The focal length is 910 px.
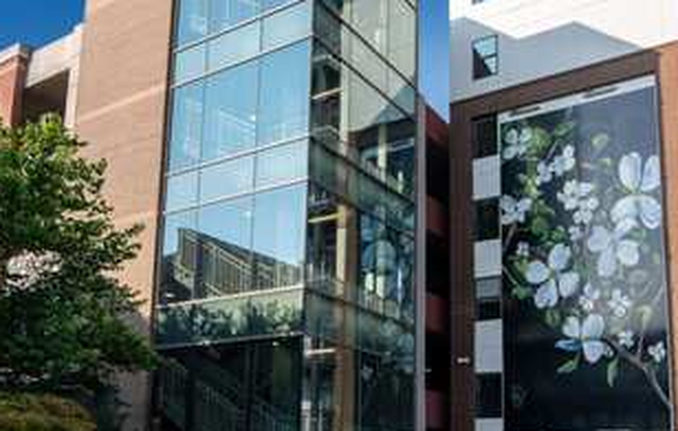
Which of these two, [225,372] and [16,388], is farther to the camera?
[225,372]

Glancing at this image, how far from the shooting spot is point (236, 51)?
24.7m

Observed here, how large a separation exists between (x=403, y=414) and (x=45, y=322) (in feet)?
37.6

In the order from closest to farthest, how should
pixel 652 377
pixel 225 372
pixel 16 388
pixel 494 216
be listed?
pixel 16 388
pixel 225 372
pixel 652 377
pixel 494 216

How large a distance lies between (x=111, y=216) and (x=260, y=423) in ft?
27.2

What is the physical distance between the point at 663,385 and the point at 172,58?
16.9 metres

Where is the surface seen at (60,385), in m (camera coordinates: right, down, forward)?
(-5.77, 3.53, 18.86)

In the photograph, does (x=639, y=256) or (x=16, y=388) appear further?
(x=639, y=256)

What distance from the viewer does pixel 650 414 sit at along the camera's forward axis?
26388 mm

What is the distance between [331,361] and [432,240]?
10.8 metres

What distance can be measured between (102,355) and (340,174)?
757 centimetres

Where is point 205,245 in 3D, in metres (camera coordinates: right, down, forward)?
(-3.47, 0.77, 23.68)

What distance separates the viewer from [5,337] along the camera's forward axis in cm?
1746

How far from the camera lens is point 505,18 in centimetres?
3252

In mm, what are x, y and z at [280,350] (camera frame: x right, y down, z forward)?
(-1369, 3159, 21358)

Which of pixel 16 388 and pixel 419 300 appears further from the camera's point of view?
pixel 419 300

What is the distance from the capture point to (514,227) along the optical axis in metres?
30.5

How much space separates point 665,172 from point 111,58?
1726 centimetres

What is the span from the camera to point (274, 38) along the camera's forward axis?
2380cm

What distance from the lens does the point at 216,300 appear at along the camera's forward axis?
22.9m

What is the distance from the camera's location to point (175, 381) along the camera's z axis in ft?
76.7

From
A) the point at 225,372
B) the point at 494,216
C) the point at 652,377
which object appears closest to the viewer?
the point at 225,372

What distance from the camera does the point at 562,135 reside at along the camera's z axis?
3006 centimetres
